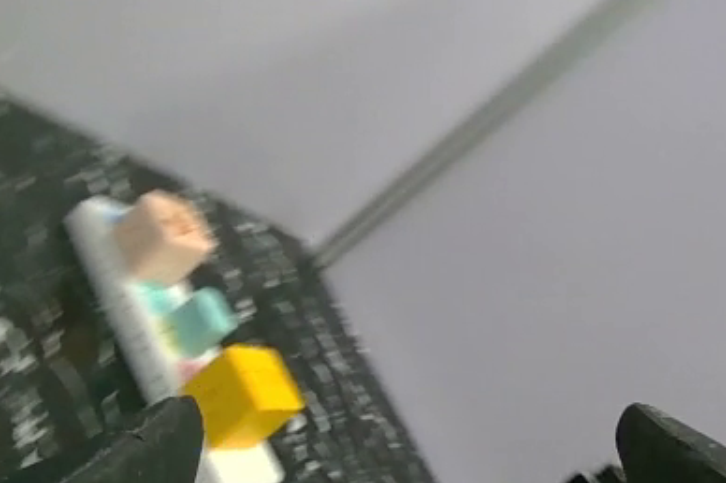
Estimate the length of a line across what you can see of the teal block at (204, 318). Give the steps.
True span ≈ 5.1 cm
Endpoints: (176, 338), (227, 303)
Apparent span = √((227 − 176)² + (338 − 303)²) = 62 px
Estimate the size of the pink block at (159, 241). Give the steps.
True span ≈ 7.8 cm
Endpoints: (129, 271), (193, 208)
Apparent span = √((193 − 129)² + (271 − 208)²) = 90 px
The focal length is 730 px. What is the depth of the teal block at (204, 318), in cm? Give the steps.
Depth = focal length × true span / apparent span = 730 × 5.1 / 62 = 60.0 cm
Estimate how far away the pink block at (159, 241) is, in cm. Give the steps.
Depth = focal length × true span / apparent span = 730 × 7.8 / 90 = 63.3 cm
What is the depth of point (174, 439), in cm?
13.0
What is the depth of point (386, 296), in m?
1.086
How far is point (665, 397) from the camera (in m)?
0.884
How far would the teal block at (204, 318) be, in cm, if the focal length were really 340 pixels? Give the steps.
Depth = focal length × true span / apparent span = 340 × 5.1 / 62 = 28.0 cm
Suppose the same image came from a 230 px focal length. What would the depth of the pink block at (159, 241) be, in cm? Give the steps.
Depth = focal length × true span / apparent span = 230 × 7.8 / 90 = 19.9 cm
